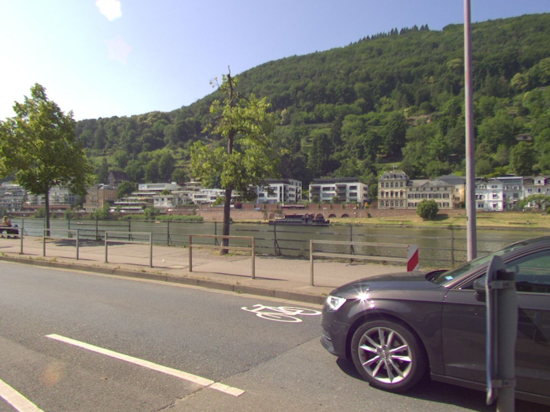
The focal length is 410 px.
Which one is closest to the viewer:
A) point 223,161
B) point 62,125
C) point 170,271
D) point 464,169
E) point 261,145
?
point 464,169

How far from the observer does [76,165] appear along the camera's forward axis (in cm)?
2015

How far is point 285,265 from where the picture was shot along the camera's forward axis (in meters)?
12.4

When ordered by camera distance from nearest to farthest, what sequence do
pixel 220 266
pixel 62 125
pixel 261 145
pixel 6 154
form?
pixel 220 266 → pixel 261 145 → pixel 6 154 → pixel 62 125

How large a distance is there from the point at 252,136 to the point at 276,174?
162 centimetres

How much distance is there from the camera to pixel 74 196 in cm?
2150

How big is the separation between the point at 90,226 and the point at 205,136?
33.4ft

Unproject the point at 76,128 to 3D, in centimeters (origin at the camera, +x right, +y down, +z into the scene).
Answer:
(-1037, -394, 2045)

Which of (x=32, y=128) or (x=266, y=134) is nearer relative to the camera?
(x=266, y=134)

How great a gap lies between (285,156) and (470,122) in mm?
8013

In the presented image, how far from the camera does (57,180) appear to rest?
2086cm

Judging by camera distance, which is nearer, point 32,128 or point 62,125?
point 32,128

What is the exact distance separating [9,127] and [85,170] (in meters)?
4.56

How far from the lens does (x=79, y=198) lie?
21808mm

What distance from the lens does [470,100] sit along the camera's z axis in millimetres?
6859

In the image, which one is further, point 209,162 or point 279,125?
point 209,162

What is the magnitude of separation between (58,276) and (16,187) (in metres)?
11.8

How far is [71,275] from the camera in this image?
11.3 metres

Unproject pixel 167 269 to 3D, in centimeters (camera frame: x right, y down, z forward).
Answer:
(-316, 180, 1167)

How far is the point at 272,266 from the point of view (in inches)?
482

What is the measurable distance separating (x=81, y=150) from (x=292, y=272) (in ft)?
46.7

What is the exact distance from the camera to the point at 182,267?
12.1m

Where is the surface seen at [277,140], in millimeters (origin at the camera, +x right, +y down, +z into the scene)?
(52, -2221, 14201)
